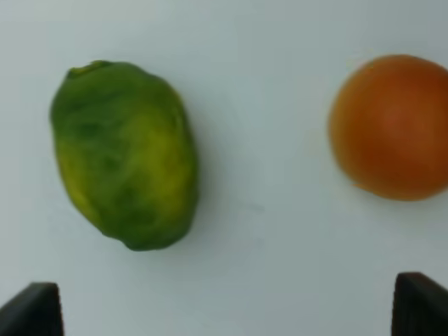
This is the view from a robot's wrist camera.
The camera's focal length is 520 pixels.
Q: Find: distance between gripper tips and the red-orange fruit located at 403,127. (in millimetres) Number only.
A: 136
